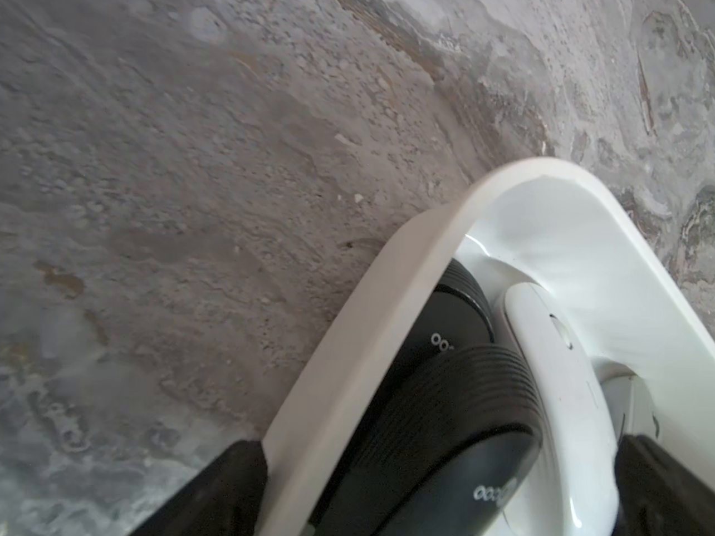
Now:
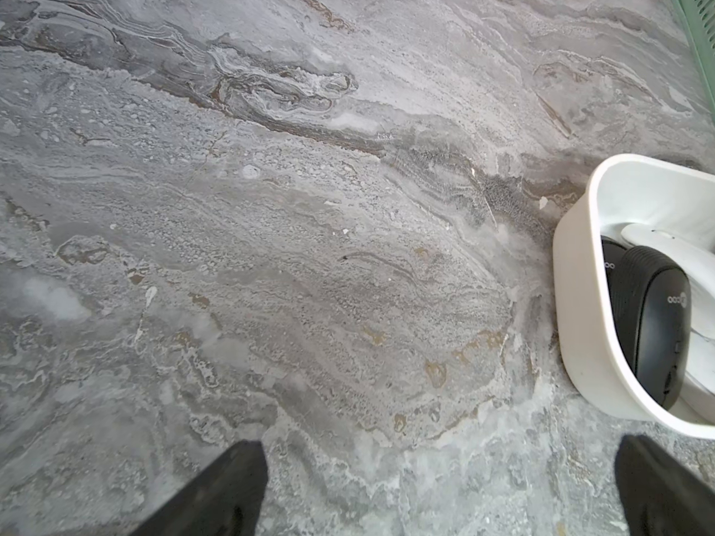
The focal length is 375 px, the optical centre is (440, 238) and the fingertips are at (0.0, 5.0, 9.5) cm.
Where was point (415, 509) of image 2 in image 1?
out of view
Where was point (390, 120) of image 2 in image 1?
[463, 17]
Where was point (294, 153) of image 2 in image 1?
[299, 18]
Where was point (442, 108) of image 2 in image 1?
[534, 26]
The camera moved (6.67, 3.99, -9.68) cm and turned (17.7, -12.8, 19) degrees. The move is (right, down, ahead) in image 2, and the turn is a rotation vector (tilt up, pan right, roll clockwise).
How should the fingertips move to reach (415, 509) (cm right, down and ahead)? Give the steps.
Same point in image 1: out of view, so can't triangulate
Estimated depth ≈ 19.3 cm
Right of the camera ≈ -1.3 cm
Down from the camera ≈ 13.1 cm
From the fingertips = (right, down, depth) - fingertips = (-1.3, 13.1, 19.3) - (0.0, 5.0, 9.5) = (-1.3, 8.1, 9.8) cm
Between the fingers? no
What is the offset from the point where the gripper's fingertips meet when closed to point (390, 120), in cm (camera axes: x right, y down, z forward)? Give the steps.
Same point in image 1: (463, 17)
Lens distortion: small
Without the rotation = (463, 17) rotated by (-17.7, 12.8, -19) degrees = (492, 140)
Shift in x = 492 - 390 = 102 px
Pixels from centre = 492 - 440 = 52 px
Depth = (focal length × move right - pixels from centre × move ahead) / shift = (375 × 6.67 - 52 × (-9.68)) / 102 = (2501.25 - (-503.36)) / 102 = 3004.61 / 102 = 29.5 cm
Right of the camera ≈ -3.9 cm
Down from the camera ≈ -8.7 cm
From the fingertips = (right, down, depth) - fingertips = (-3.9, -8.7, 29.5) - (0.0, 5.0, 9.5) = (-3.9, -13.7, 20.0) cm
Between the fingers? no
